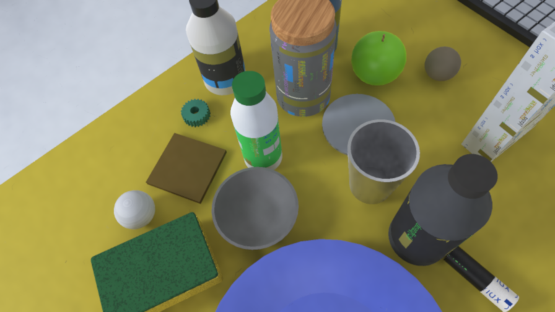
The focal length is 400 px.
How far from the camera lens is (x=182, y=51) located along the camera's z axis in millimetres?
1534

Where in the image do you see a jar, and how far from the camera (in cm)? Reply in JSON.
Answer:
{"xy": [303, 54], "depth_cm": 40.0}

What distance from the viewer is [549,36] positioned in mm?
311

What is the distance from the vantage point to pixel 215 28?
0.442 metres

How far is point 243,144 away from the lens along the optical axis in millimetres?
424

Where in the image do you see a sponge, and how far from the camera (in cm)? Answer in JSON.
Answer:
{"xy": [157, 268], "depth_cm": 39.9}

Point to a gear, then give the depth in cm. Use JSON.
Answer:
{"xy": [194, 108], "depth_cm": 51.6}

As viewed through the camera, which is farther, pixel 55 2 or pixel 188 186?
pixel 55 2

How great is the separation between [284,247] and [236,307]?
75 mm

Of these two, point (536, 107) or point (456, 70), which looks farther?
point (456, 70)

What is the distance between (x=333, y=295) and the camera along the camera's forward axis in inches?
15.93

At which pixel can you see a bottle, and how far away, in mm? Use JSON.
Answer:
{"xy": [215, 45], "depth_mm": 450}

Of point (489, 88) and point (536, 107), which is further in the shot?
point (489, 88)

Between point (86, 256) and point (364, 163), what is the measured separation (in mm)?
329

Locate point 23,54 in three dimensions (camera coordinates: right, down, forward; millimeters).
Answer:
(-999, -399, 1577)

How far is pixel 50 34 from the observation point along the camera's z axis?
1618 millimetres

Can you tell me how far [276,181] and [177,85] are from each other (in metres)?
0.207

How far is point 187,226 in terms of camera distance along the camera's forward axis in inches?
16.42

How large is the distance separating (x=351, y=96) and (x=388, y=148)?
11.1cm

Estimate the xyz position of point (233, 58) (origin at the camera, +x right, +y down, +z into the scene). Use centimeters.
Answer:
(-5.3, -11.8, 48.4)

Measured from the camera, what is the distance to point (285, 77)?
44.2 centimetres
